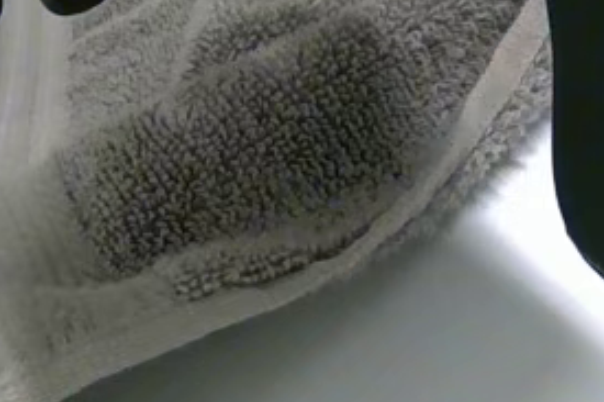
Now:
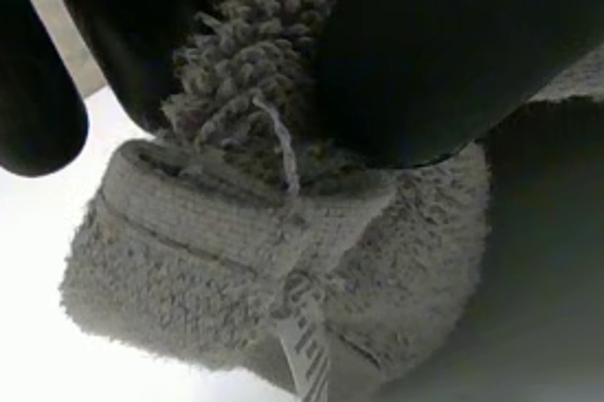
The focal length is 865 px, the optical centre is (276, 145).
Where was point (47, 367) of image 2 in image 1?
out of view
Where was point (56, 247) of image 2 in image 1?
out of view
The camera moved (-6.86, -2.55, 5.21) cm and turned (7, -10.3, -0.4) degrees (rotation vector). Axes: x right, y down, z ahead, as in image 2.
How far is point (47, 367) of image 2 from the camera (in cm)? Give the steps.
In image 1: out of view, so can't triangulate
Estimated depth ≈ 34.9 cm
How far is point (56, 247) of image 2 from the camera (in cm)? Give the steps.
In image 1: out of view, so can't triangulate
Estimated depth ≈ 45.0 cm
